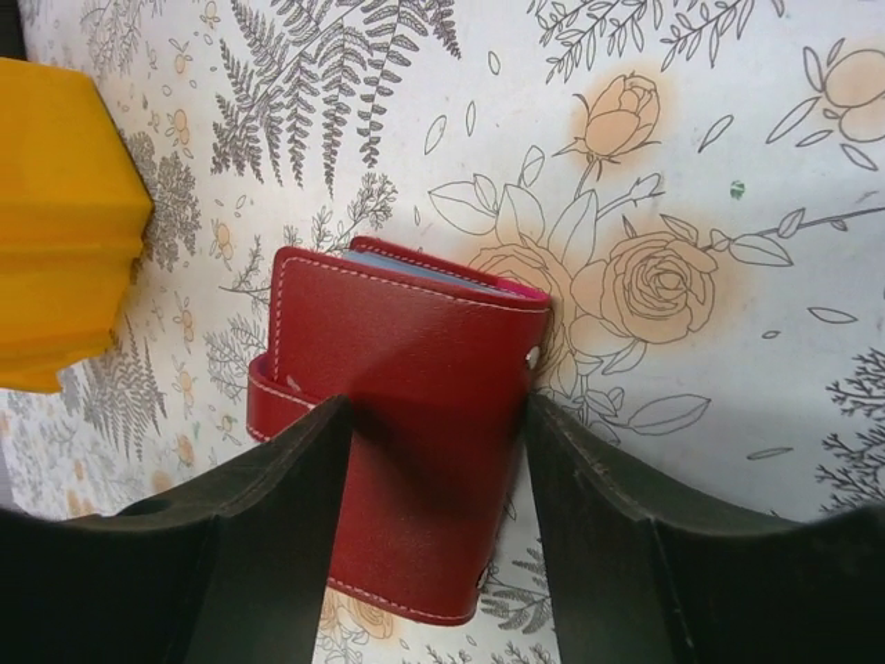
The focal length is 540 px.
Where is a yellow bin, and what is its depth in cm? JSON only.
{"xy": [75, 201], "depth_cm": 24.9}
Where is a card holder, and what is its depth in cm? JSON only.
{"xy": [429, 339], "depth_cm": 13.8}
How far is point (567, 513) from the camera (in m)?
0.10
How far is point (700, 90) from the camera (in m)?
0.11
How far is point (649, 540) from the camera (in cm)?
6.4
